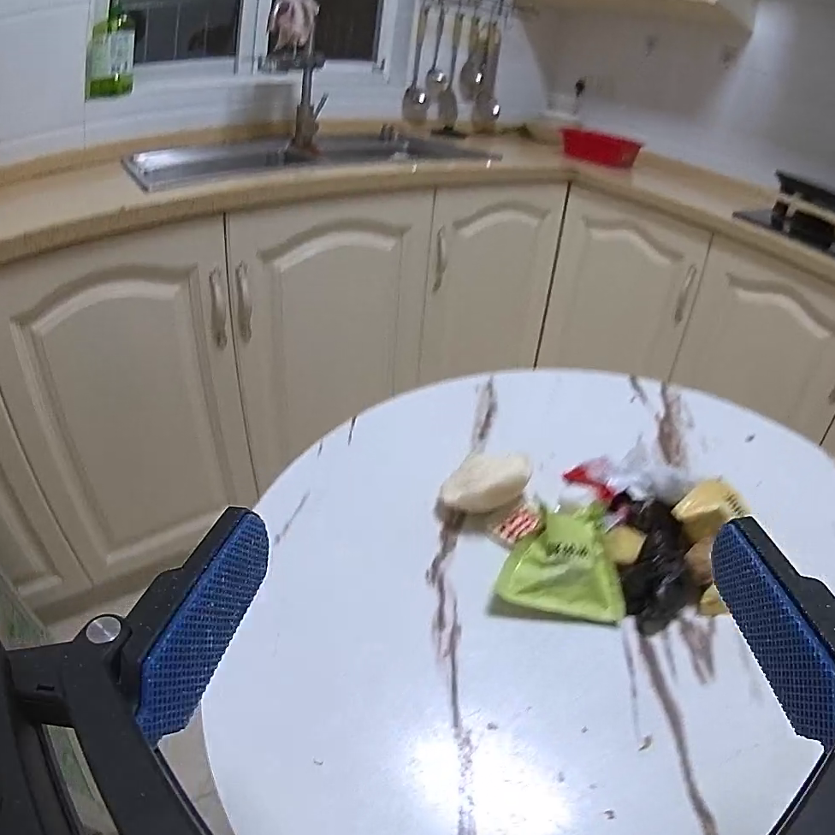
(1) In a copy of this image mirrored left-to-right, is the green foil snack packet at (x=559, y=572) to the right or left of the stove at (x=834, y=221)?
Solution: Right.
(2) Which sits closer to the frame's left border: the stove at (x=834, y=221) or the green foil snack packet at (x=559, y=572)?
Solution: The green foil snack packet.
(3) If the camera's view of one object were obstructed by the other after lining them up, which would be doing the obstructing, the green foil snack packet at (x=559, y=572) or the stove at (x=834, y=221)?
Solution: The green foil snack packet.
